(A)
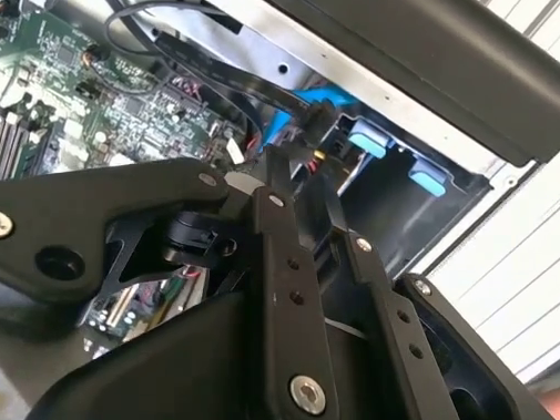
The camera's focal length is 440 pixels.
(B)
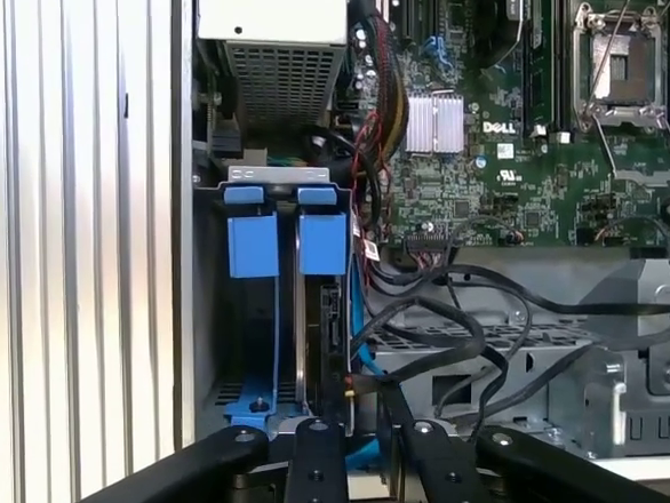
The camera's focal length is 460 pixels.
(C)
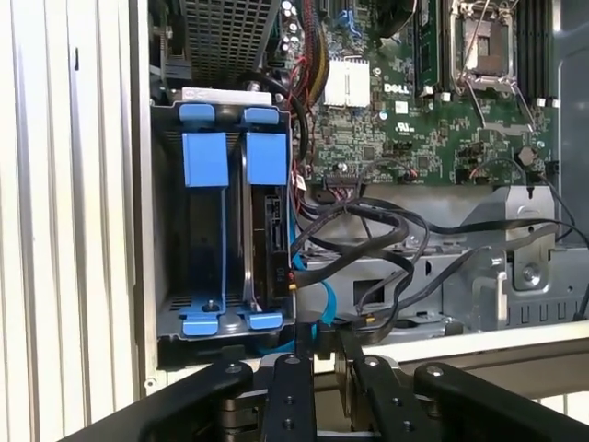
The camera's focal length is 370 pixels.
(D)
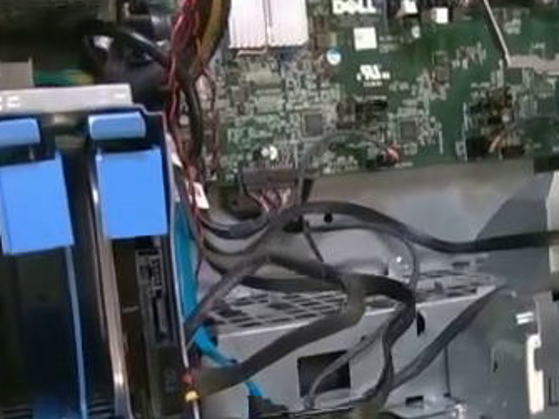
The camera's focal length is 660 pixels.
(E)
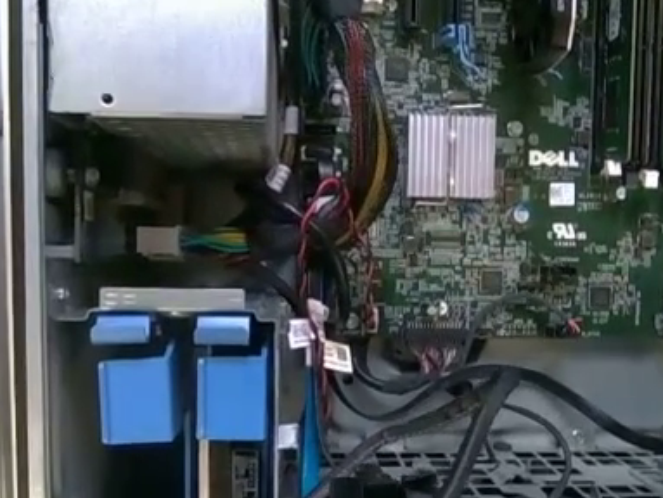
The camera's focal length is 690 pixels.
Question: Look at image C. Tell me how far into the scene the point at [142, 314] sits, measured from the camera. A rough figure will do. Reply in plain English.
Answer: Measured from the camera, the point at [142, 314] is 6 inches away.

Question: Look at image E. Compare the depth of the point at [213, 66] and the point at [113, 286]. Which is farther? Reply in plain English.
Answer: Between the point at [213, 66] and the point at [113, 286], the greater distance from the camera belongs to the point at [113, 286].

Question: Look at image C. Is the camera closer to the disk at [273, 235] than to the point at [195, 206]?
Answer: Yes

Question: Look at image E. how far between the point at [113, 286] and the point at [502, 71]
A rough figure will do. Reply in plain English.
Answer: The Euclidean distance from the point at [113, 286] to the point at [502, 71] measures 9 inches.

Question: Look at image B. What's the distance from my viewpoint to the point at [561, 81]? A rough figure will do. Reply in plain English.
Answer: In camera coordinates, the point at [561, 81] has a depth of 14 inches.

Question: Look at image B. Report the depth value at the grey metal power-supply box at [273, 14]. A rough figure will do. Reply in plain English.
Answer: The distance from the camera to the grey metal power-supply box at [273, 14] comes out to 7 inches.

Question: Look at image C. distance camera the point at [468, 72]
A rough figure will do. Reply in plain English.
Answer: The distance from the camera to the point at [468, 72] comes out to 14 inches.

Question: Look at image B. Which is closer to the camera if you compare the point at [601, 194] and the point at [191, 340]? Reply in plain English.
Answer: Of the two, the point at [601, 194] and the point at [191, 340], the one nearest the camera is the point at [191, 340].

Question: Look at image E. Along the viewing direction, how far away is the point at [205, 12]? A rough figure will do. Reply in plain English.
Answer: The estimated depth of the point at [205, 12] from the camera is 8 inches.

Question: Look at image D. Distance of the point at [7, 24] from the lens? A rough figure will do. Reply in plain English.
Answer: The distance from the camera to the point at [7, 24] is 11 inches.

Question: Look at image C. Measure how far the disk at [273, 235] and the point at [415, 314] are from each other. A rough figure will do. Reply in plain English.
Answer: distance from the disk at [273, 235] to the point at [415, 314] is roughly 6 inches

